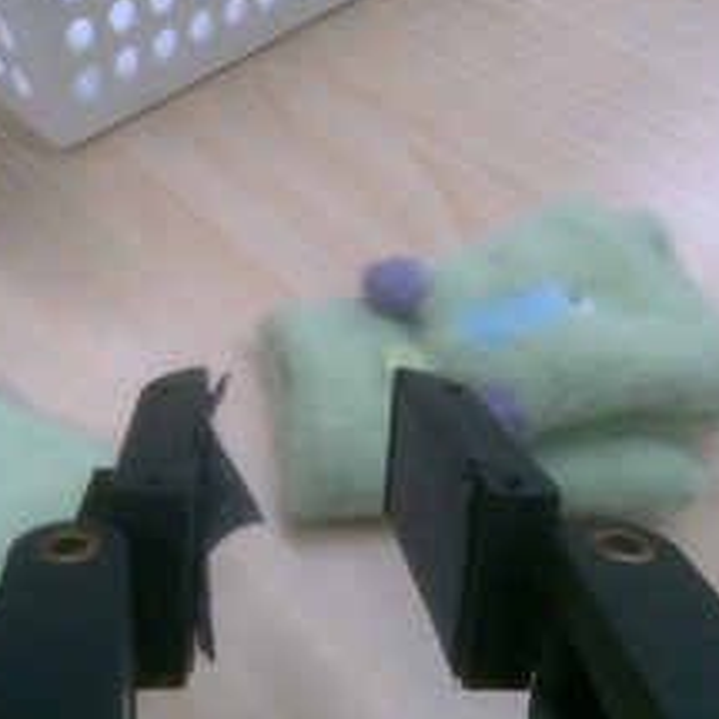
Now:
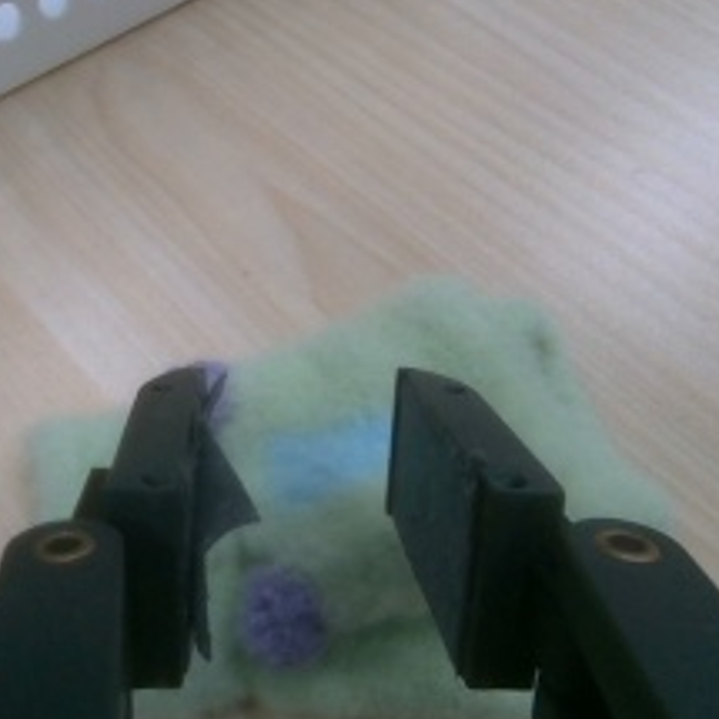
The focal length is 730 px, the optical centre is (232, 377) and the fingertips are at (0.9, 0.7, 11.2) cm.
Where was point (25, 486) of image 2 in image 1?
[253, 363]
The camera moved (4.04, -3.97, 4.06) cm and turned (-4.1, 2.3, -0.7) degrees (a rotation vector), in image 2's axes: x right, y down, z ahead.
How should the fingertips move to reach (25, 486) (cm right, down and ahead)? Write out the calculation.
In image 1: (253, 363)
Lens distortion: small
With the camera's turn undone = (253, 363) rotated by (4.1, -2.3, 0.7) degrees = (224, 311)
Disparity in x = 224 − 25 = 199 px
Pixels from centre = 224 − 232 = -8 px
Depth = (focal length × move right − pixels from centre × move ahead) ÷ disparity = (730 × 4.04 − (-8) × 4.06) ÷ 199 = (2949.2 − (-32.48)) ÷ 199 = 2981.68 ÷ 199 = 15.0 cm
Right of the camera = (x − centre x) × depth ÷ focal length = (25 − 232) × 15.0 ÷ 730 = -4.3 cm
Down from the camera = (y − centre y) × depth ÷ focal length = (486 − 377) × 15.0 ÷ 730 = 2.2 cm
Offset = (right, down, depth) − fingertips = (-4.3, 2.2, 15.0) − (0.9, 0.7, 11.2) = (-5.2, 1.5, 3.8) cm
Between the fingers? no
